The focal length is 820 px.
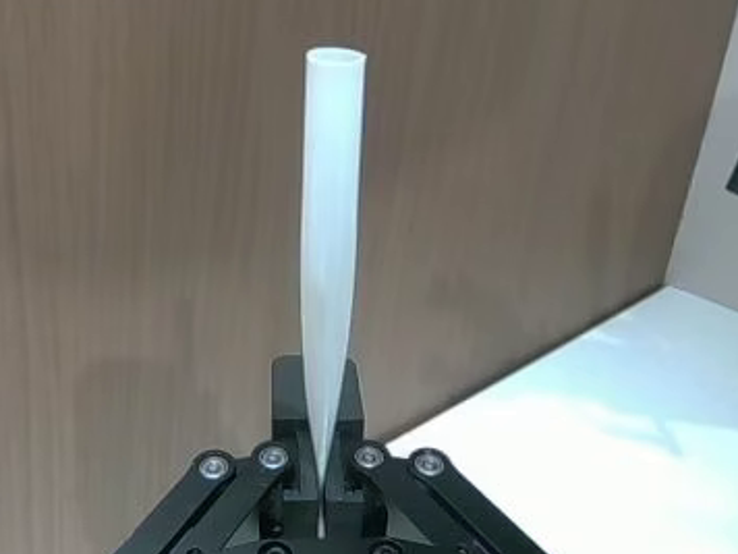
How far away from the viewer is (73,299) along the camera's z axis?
330mm

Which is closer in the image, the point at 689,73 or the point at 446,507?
the point at 446,507

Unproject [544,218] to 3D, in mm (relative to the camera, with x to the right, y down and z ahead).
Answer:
(127, -44, 615)

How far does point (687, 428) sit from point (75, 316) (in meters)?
0.477

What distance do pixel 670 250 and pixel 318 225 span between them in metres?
0.764

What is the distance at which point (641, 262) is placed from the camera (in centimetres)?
79.6

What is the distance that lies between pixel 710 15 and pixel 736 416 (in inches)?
12.78

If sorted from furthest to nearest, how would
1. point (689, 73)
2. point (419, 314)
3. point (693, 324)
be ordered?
point (693, 324) > point (689, 73) > point (419, 314)

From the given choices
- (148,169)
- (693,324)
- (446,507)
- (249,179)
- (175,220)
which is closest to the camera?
(446,507)

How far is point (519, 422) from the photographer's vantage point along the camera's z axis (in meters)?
0.609

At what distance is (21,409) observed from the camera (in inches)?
13.12

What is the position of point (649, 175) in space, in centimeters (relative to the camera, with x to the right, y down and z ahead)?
(24.1, -8.9, 72.8)

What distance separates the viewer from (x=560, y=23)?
0.527 metres

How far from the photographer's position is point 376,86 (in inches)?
16.48

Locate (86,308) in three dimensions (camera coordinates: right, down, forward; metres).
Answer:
(-0.119, 0.013, 0.336)

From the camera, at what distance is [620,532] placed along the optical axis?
52.0 cm

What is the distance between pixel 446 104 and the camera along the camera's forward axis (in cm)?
47.0

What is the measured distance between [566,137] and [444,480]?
18.98 inches

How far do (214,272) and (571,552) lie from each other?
27.0 cm

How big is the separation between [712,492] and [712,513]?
0.078 ft

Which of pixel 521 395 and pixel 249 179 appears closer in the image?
pixel 249 179

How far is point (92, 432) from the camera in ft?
1.204
